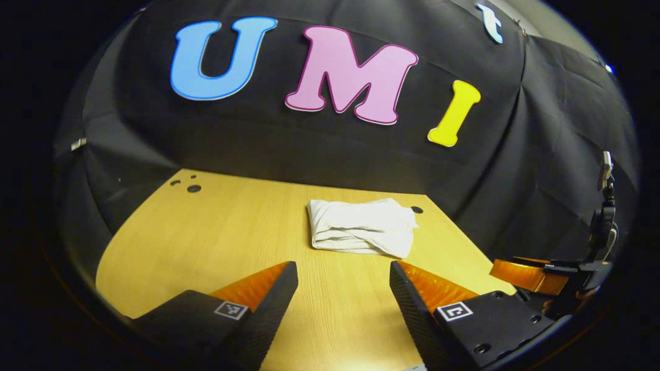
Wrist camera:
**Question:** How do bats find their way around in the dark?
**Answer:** Many bats use echolocation, making high-pitched sounds and listening for the echoes.

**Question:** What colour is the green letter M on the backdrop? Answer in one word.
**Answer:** Pink

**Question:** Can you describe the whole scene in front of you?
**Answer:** A folded white cloth lies on a light wood-coloured table, with a dark fabric backdrop behind it. Large colourful letters, including a blue U, a pink M and a yellow I, are on the backdrop. Black and orange gripper fingers with small square markers reach in from the bottom, and another device with black and orange parts is at the right.

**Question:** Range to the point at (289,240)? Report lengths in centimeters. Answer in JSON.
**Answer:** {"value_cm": 49.5}

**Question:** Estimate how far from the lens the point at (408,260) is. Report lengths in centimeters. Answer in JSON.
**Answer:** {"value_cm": 47.2}

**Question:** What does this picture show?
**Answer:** It shows a gripper facing a folded white cloth on a light wood-coloured table, with colourful letters on a black backdrop behind.

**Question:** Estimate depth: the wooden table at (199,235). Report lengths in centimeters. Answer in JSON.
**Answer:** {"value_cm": 42.6}

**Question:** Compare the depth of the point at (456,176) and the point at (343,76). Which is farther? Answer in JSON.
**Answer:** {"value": "point at (456,176)"}

